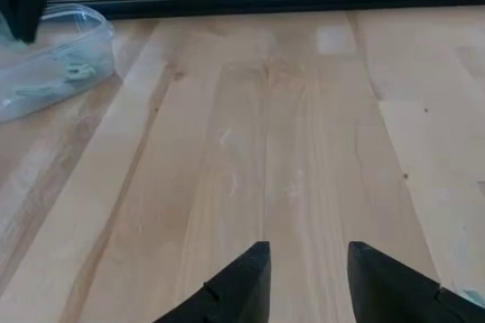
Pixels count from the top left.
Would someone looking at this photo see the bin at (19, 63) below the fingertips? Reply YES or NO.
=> NO
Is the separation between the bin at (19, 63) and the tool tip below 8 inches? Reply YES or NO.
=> NO
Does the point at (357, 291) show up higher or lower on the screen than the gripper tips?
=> lower
